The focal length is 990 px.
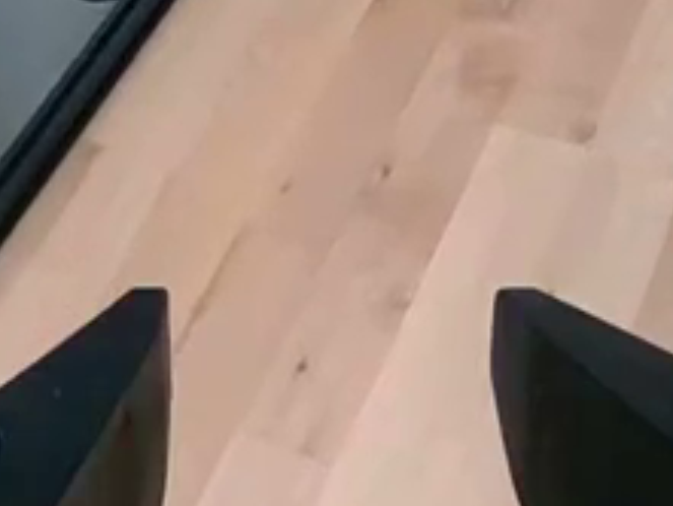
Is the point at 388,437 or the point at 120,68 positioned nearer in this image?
the point at 388,437

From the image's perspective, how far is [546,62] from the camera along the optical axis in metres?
0.529

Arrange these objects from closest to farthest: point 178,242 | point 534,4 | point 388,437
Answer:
point 388,437 → point 178,242 → point 534,4

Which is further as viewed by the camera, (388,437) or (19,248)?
(19,248)

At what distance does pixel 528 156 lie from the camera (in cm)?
50.1

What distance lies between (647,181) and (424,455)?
0.173m

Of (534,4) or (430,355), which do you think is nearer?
(430,355)

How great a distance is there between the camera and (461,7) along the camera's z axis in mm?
556

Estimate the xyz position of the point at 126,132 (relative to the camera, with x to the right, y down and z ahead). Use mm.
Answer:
(-117, -67, 535)

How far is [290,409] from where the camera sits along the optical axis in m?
0.449

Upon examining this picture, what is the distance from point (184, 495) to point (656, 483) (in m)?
0.382

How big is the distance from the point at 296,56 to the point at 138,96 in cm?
9.2

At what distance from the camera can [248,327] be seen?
0.470 metres

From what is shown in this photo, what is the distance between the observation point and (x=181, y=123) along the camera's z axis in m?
0.535

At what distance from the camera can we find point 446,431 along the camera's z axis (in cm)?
43.7

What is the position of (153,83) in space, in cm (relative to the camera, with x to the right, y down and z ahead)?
(-10.5, -9.6, 55.1)

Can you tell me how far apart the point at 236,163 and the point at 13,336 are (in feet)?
0.473

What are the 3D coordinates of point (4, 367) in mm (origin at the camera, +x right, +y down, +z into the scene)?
(-163, 56, 473)

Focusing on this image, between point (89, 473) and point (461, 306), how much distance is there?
15.72 inches

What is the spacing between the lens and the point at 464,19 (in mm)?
550

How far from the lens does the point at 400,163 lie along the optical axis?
1.666ft

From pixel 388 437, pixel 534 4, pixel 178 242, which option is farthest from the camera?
pixel 534 4

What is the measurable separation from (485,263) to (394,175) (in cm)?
6.7
